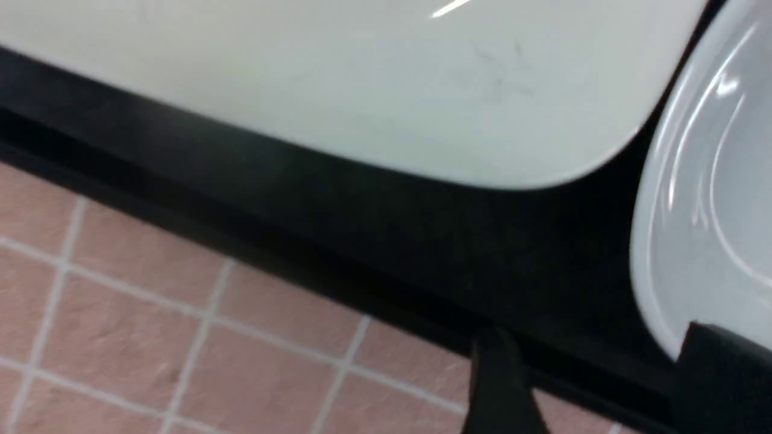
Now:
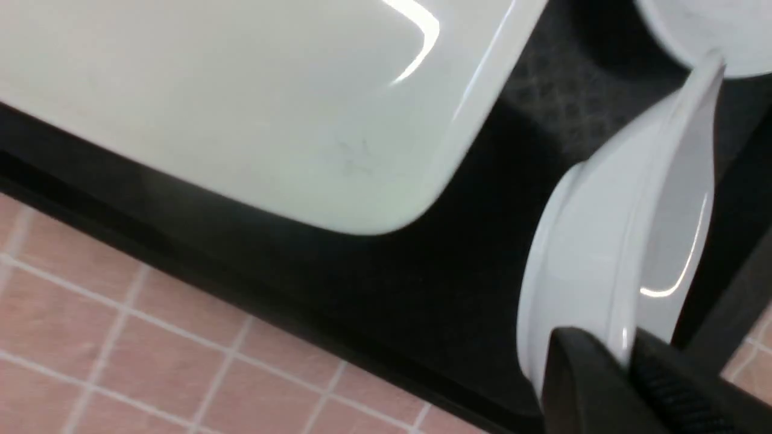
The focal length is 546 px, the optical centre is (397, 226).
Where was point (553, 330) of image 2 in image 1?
on the gripper
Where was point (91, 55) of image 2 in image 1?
out of view
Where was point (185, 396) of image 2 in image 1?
[290, 424]
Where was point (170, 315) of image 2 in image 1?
[264, 322]
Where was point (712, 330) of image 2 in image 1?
out of view
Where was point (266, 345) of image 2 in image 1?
[386, 355]
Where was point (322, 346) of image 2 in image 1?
[463, 354]
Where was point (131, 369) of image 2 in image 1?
[221, 393]
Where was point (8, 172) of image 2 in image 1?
[44, 147]
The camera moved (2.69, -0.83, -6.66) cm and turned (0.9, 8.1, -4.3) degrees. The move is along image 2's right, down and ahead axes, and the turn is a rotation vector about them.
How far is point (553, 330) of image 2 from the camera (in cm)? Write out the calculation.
Match in image 1: it moves with the camera, so can't triangulate
Depth by eye ≈ 10.8 cm
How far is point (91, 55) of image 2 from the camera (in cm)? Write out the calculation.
Match in image 1: out of view, so can't triangulate
Depth by eye ≈ 21.4 cm
